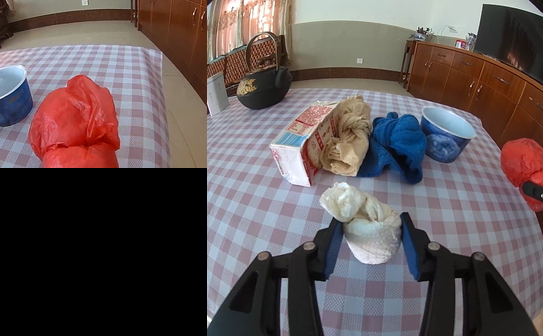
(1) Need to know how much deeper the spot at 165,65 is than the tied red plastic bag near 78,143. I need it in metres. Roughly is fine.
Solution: Something like 1.2 m.
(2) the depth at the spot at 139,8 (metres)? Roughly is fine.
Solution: Its depth is about 1.9 m.
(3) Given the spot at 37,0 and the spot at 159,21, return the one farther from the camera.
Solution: the spot at 37,0
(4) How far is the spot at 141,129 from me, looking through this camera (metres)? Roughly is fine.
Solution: It's about 0.2 m away.
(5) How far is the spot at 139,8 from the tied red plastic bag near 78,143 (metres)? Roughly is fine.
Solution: My estimate is 2.1 m.
